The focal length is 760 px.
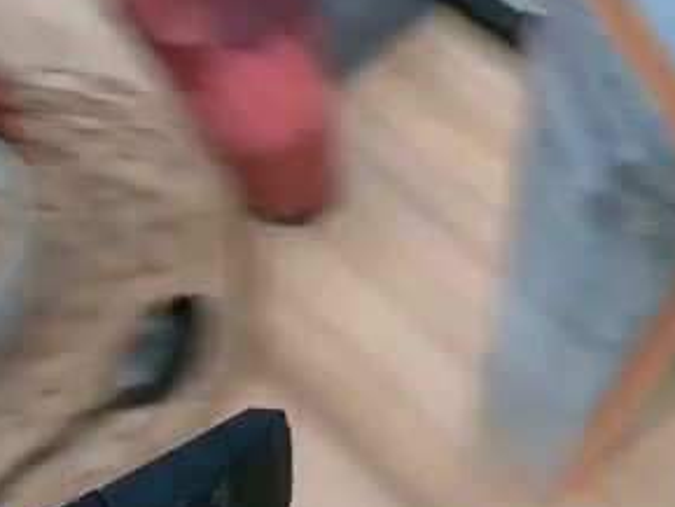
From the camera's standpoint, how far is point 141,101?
0.541 meters

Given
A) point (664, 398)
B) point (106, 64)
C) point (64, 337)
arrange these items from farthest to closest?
point (106, 64), point (64, 337), point (664, 398)

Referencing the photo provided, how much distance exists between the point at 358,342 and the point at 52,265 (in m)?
0.183

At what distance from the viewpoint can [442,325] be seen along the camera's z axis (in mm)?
423

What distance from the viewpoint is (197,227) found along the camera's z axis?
467mm

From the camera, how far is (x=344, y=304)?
440 mm

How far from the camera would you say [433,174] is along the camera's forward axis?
47.9cm

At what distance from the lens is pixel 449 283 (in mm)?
436

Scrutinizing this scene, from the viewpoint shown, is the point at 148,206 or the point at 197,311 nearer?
the point at 197,311

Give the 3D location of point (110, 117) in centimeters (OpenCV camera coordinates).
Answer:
(-14.2, -8.7, 52.6)

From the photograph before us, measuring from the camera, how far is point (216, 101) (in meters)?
0.366

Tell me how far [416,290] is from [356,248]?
47 mm

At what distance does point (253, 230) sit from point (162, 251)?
53 millimetres

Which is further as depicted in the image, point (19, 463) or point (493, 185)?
point (493, 185)

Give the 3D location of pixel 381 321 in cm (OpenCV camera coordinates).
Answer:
(2.7, 3.9, 43.1)

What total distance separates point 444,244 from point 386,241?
3.5 centimetres

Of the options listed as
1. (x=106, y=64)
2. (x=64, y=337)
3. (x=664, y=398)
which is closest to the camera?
(x=664, y=398)

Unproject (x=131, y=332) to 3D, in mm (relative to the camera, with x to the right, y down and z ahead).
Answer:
(-109, 44, 434)

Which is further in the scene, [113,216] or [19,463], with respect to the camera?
[113,216]

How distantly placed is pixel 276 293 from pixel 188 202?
81mm

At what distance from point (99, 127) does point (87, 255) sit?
0.100 metres

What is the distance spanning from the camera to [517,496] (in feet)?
1.204

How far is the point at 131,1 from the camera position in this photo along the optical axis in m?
0.357
